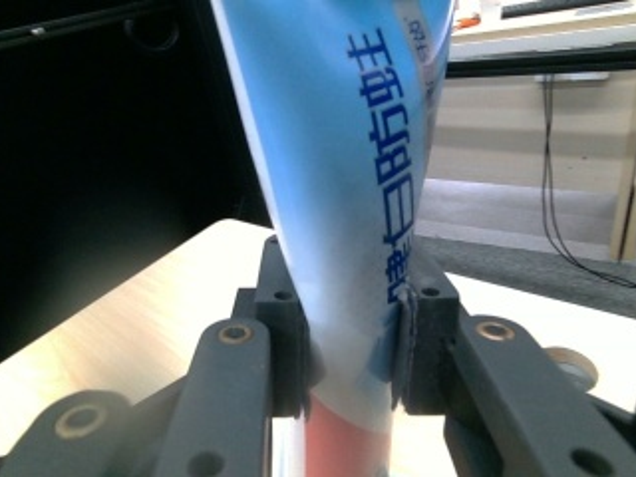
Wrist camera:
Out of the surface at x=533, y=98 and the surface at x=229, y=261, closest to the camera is the surface at x=229, y=261.
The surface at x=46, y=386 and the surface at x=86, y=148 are 0.889 metres apart.
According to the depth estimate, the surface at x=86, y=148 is 1.180 metres from the camera.
